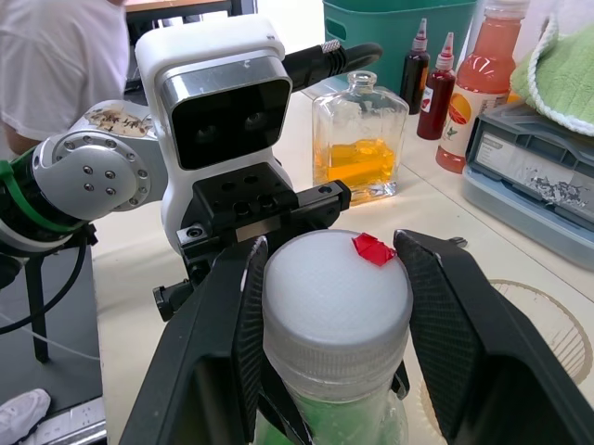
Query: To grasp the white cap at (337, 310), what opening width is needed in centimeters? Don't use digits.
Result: three centimetres
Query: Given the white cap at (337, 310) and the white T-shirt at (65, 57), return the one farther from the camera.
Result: the white T-shirt
